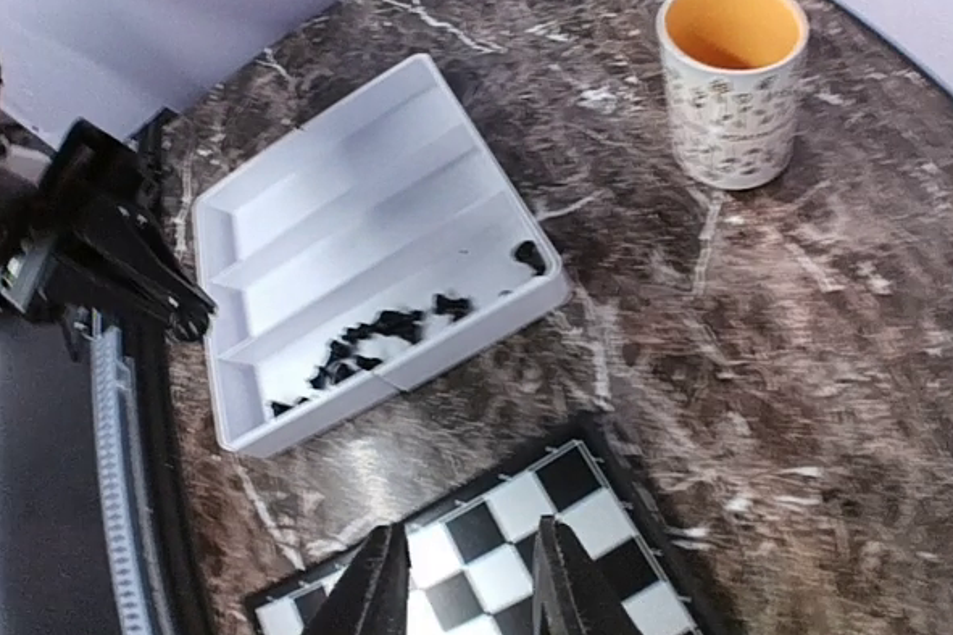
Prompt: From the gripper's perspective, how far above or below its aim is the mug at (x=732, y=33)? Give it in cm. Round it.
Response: up by 9 cm

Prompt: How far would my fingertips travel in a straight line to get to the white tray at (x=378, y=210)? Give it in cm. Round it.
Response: around 39 cm

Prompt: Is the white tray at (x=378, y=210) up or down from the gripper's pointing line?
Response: down

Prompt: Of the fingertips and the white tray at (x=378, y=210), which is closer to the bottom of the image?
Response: the fingertips

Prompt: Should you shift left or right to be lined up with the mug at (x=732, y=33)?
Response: right

